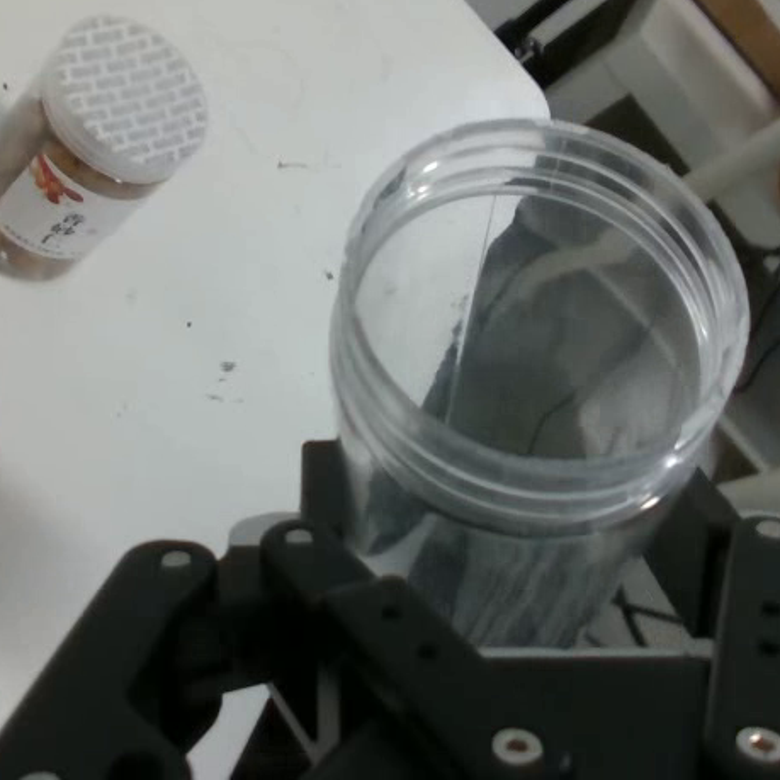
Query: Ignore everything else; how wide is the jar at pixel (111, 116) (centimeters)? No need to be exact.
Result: Best guess: 6 cm.
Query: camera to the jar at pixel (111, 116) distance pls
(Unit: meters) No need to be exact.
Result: It's 0.39 m away.
